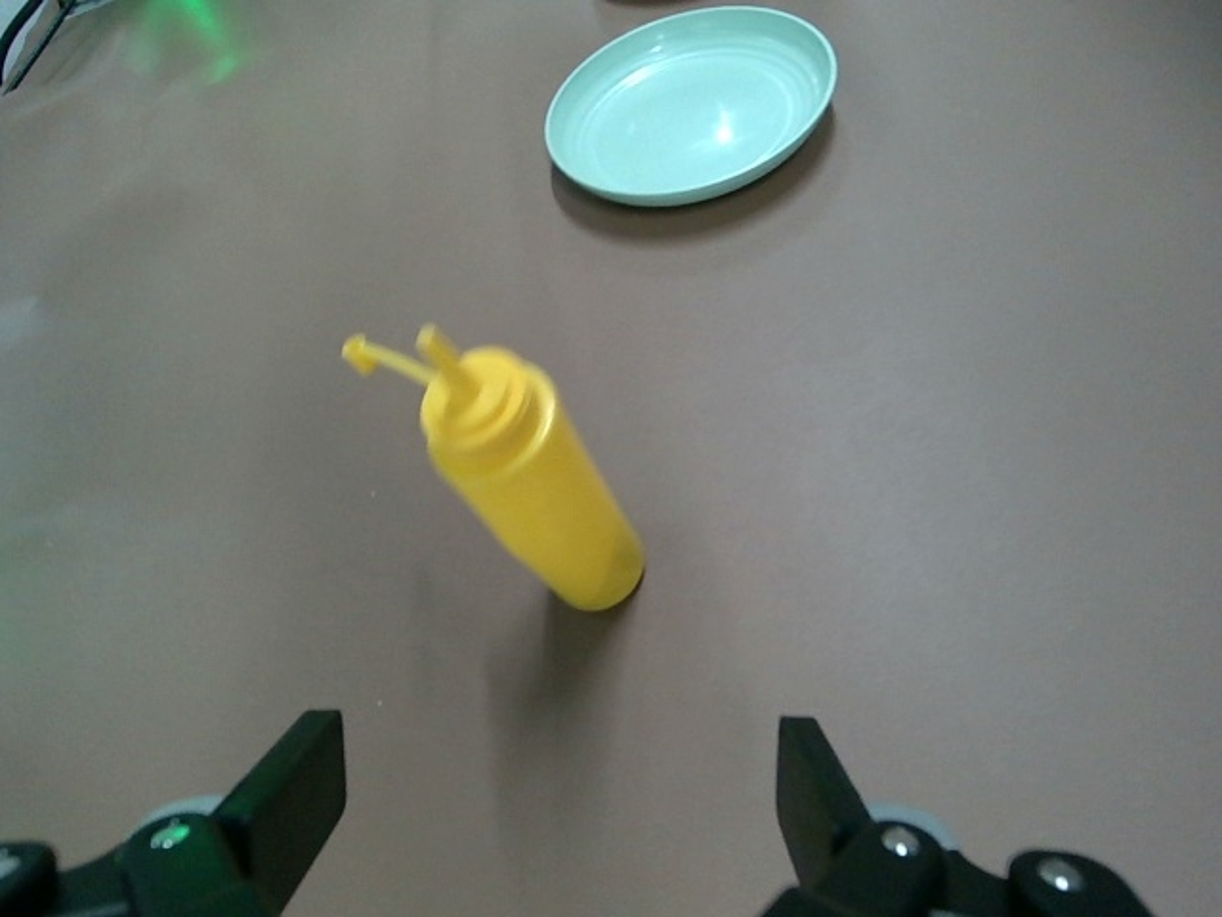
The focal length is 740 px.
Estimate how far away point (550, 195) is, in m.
0.52
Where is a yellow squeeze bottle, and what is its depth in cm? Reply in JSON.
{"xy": [506, 447], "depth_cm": 24.2}
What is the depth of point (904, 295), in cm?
40.0
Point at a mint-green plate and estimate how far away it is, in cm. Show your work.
Pixel: (697, 100)
Endpoints: (551, 153), (835, 58)
Size in pixels = sqrt((835 - 551)^2 + (153 - 58)^2) = 299 px
Real size: about 19.5 cm
Distance from the camera = focal length * real size / size in pixels = 740 * 19.5 / 299 = 48.3 cm
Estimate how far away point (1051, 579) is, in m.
0.31
